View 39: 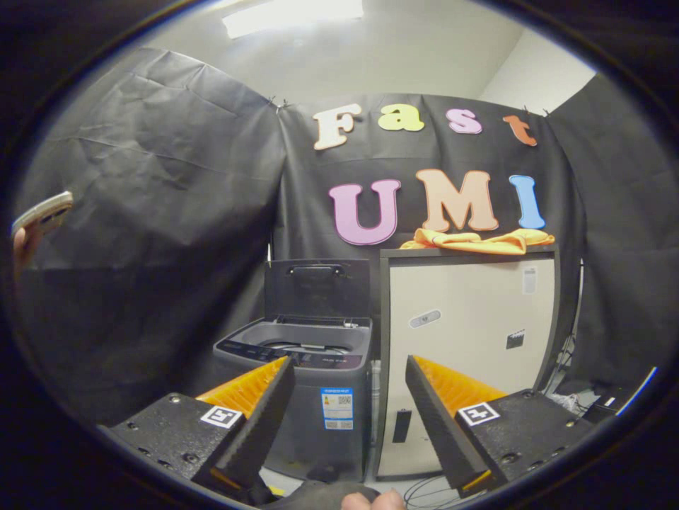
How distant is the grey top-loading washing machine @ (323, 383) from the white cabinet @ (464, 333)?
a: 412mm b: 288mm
b
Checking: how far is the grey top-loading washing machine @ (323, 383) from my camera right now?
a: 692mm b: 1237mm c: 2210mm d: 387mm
d
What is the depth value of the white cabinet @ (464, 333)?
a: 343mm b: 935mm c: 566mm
a
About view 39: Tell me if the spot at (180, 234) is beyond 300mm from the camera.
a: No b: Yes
b
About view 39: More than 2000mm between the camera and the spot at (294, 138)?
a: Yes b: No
b
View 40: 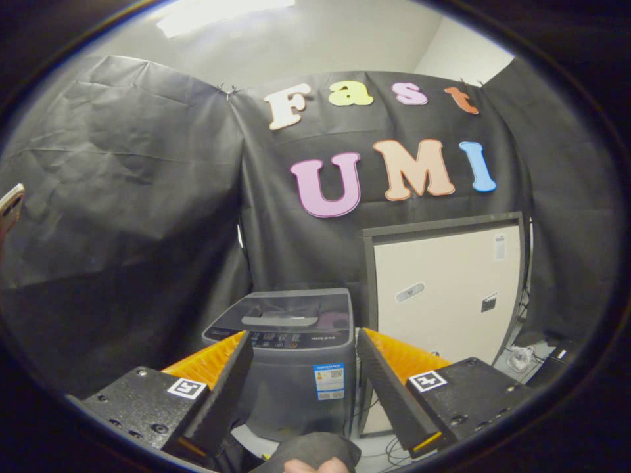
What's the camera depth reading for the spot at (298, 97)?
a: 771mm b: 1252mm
a
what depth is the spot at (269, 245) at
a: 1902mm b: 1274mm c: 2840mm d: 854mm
d
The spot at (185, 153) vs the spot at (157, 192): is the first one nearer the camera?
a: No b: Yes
a
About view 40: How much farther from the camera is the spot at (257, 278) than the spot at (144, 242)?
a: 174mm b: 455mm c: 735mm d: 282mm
b
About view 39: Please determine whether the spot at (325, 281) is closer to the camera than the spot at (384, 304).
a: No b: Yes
a
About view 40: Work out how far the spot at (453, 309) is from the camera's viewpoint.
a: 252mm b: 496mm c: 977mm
a
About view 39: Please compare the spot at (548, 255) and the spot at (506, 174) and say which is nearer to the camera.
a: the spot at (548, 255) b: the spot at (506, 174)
a
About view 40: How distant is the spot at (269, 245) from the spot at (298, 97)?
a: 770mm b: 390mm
a
